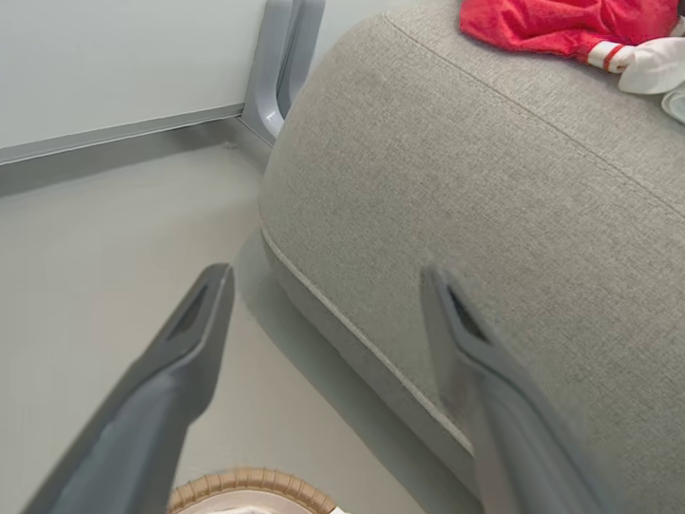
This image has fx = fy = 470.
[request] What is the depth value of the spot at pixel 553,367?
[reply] around 291 millimetres
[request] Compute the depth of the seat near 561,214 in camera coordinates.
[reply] around 274 millimetres
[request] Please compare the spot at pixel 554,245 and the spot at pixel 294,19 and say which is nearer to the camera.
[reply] the spot at pixel 554,245
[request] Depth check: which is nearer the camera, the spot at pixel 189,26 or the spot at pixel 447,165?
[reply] the spot at pixel 447,165
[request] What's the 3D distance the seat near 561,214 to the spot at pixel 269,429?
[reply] around 308 millimetres
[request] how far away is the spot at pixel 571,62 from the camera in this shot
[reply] around 311 millimetres
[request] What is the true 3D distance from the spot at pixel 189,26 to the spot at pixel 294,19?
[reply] around 164 millimetres
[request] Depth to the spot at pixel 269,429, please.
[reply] around 426 millimetres
